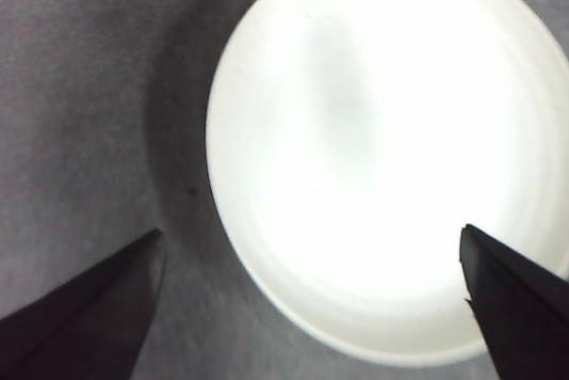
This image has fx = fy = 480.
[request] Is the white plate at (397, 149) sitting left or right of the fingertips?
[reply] right
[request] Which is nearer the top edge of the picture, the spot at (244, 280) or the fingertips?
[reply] The fingertips
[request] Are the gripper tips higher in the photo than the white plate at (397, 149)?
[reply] No
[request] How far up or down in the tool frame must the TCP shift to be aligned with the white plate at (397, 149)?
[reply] 3.4 cm down
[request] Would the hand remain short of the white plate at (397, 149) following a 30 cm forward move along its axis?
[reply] No
